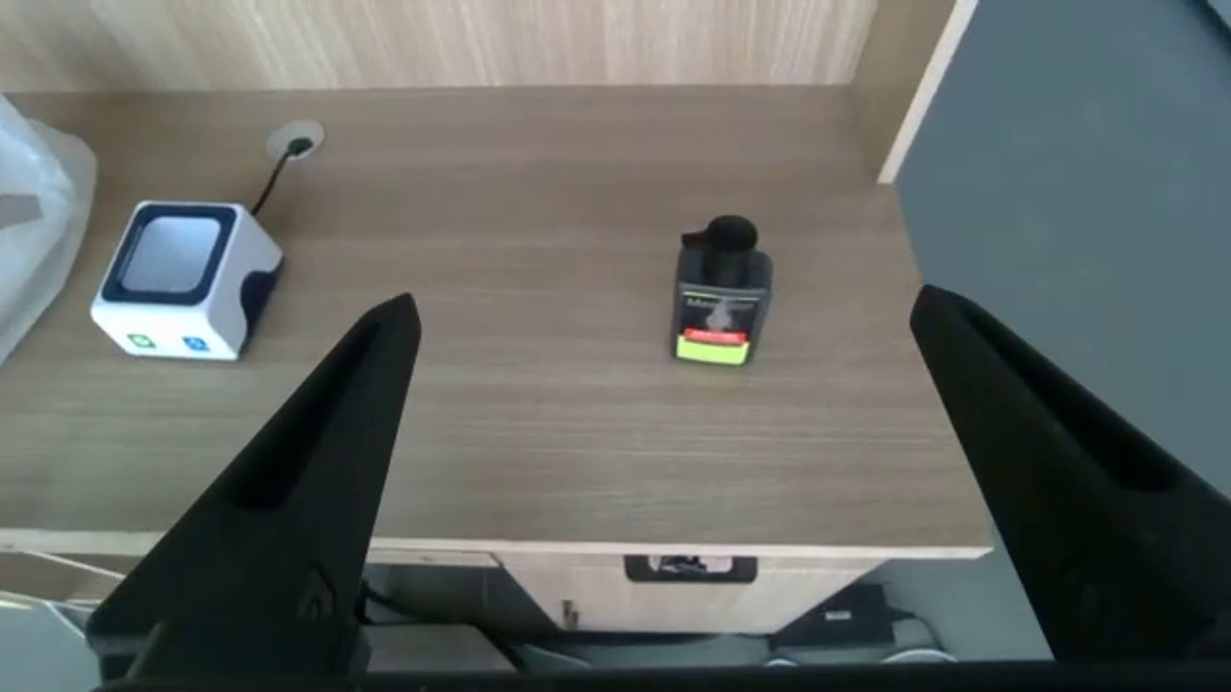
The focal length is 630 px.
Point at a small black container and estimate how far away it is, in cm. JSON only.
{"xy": [722, 296], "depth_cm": 39.9}
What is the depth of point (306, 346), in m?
0.504
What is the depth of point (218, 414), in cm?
47.5
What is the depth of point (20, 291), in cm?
49.4
